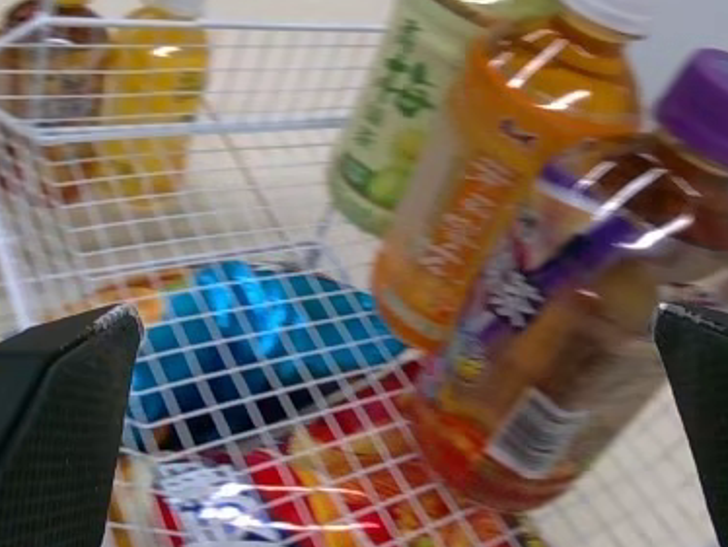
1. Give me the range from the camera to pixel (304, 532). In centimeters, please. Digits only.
31.1
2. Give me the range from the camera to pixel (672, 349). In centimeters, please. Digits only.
10.3
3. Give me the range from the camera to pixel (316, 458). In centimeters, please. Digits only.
34.2
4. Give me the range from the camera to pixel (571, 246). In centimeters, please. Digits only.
21.5
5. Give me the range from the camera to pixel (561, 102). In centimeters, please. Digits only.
24.5
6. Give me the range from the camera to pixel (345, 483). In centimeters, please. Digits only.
33.5
